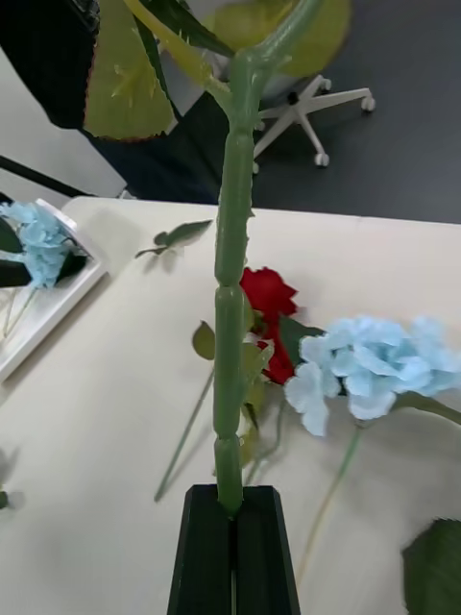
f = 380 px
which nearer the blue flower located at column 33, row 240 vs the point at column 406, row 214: The blue flower located at column 33, row 240
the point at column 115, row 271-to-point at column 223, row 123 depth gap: 1742 millimetres
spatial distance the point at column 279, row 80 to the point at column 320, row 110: 615 millimetres
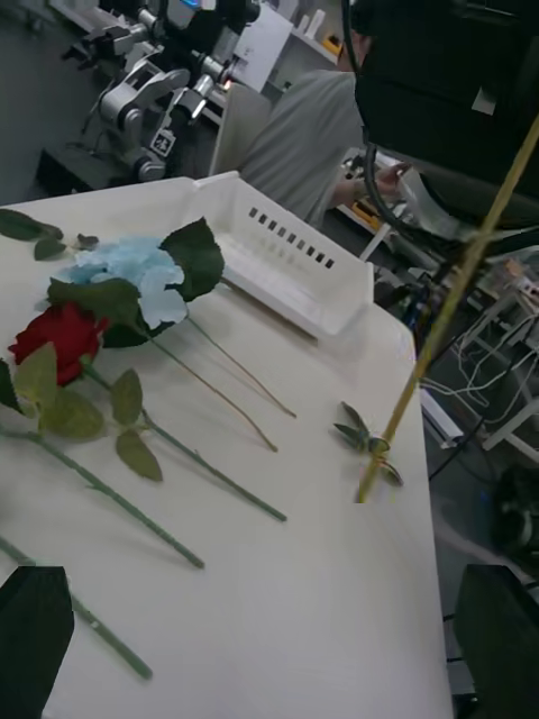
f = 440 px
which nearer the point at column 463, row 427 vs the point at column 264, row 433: The point at column 264, row 433
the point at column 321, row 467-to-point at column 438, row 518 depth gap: 1458 millimetres
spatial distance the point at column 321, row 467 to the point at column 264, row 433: 84 millimetres
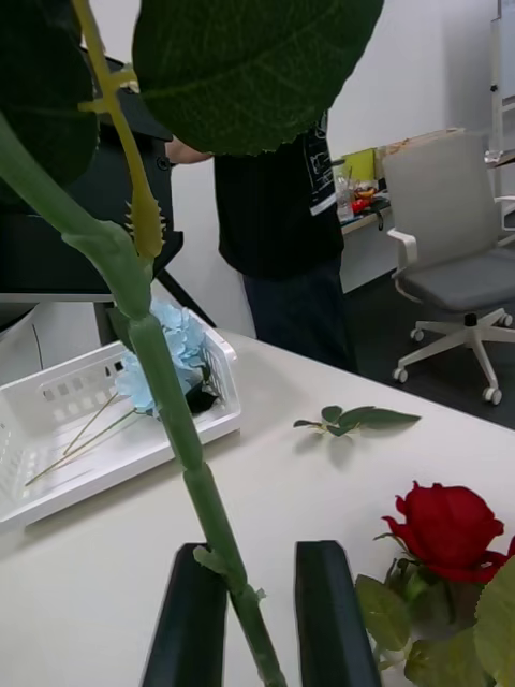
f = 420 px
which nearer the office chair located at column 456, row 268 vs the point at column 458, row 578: The point at column 458, row 578
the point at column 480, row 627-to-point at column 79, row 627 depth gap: 131 millimetres
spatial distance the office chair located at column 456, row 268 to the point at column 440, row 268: 64 millimetres
